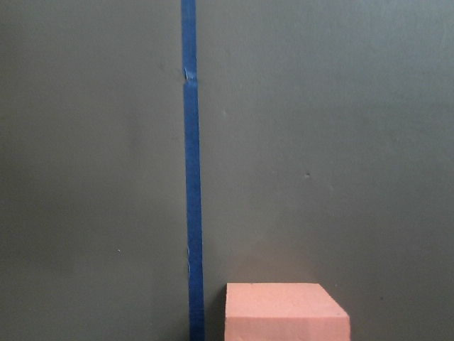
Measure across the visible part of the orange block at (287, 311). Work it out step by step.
Physical size: about 5.9 cm
Edges: (225, 311), (344, 311)
Apparent size = 344 - 225 = 119 px
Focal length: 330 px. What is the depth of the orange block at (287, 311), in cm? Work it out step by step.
Distance = focal length * physical size / apparent size = 330 * 5.9 / 119 = 16.4 cm
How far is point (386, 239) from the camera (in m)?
0.219
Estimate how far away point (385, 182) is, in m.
0.221
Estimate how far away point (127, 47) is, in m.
0.224
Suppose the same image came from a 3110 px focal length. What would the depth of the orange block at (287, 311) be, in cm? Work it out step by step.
Distance = focal length * physical size / apparent size = 3110 * 5.9 / 119 = 154.2 cm
